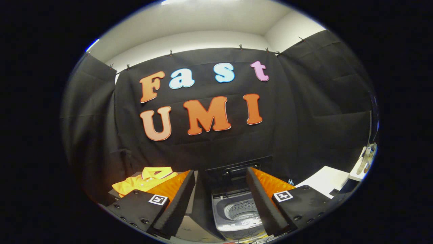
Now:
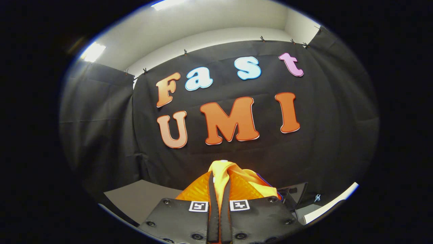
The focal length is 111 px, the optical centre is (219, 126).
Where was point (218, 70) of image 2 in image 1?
[199, 72]
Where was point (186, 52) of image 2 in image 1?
[171, 52]
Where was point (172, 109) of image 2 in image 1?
[156, 105]
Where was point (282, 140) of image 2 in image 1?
[248, 130]
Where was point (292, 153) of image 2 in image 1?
[257, 140]
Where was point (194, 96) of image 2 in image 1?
[177, 93]
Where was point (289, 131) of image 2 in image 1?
[253, 123]
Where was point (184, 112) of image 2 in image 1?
[168, 107]
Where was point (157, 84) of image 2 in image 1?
[140, 80]
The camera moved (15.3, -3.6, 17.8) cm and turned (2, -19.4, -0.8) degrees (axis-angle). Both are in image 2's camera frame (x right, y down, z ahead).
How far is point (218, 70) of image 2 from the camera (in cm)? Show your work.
Match in image 1: (199, 72)
Lens distortion: too large to triangulate
Estimated depth ≈ 80.6 cm
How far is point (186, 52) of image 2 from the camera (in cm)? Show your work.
Match in image 1: (171, 52)
Lens distortion: too large to triangulate
Estimated depth ≈ 90.3 cm
